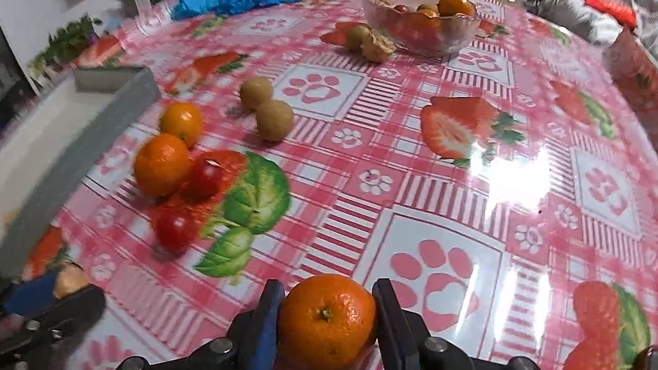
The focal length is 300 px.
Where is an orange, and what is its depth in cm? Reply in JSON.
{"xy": [327, 314], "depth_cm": 9.6}
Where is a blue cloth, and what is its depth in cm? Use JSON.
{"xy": [196, 0], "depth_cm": 39.4}
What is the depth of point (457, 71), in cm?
24.0
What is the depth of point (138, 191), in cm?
18.1
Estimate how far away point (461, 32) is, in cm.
22.3
